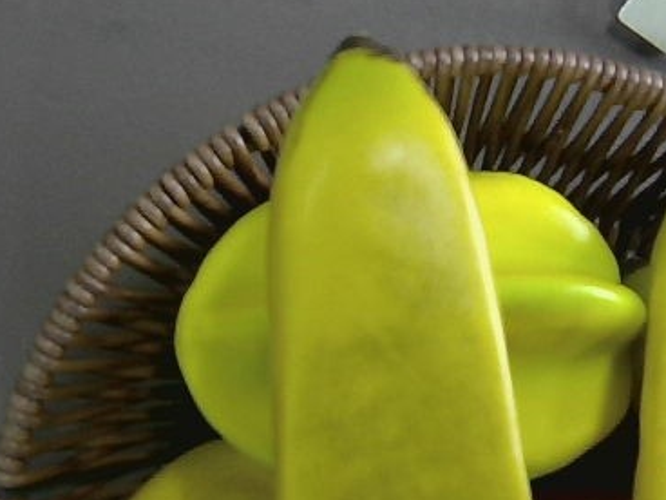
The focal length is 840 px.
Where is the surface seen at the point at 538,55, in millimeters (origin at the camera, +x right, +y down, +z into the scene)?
(46, -44, 186)

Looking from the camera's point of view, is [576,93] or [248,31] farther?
[248,31]

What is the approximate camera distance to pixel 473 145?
0.677 feet

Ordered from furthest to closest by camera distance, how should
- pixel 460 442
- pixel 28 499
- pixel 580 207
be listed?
pixel 580 207 → pixel 28 499 → pixel 460 442

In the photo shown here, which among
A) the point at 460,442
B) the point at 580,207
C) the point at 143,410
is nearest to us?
the point at 460,442

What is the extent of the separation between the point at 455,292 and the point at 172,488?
0.09 m

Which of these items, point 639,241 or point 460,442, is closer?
point 460,442

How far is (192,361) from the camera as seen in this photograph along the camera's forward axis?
0.17 metres

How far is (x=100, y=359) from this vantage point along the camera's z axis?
0.19 meters

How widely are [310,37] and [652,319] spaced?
0.11m

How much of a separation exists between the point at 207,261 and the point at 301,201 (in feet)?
0.21

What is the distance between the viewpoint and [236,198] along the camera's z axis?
18.6cm

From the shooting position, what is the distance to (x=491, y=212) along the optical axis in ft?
0.59

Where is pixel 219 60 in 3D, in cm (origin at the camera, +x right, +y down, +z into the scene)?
(-3.0, -5.0, 21.6)

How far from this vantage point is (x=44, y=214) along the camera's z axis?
0.21 meters

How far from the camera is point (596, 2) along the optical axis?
233 millimetres

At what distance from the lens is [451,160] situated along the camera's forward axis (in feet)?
0.40

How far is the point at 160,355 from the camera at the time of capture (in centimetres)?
20.3

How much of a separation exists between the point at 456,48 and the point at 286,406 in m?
0.10

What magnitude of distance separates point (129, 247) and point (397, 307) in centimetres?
8.2

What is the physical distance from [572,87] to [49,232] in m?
0.14

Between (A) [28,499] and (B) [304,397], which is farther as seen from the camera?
(A) [28,499]

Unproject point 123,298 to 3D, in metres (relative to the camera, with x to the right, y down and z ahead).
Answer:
(-0.046, 0.010, 0.184)
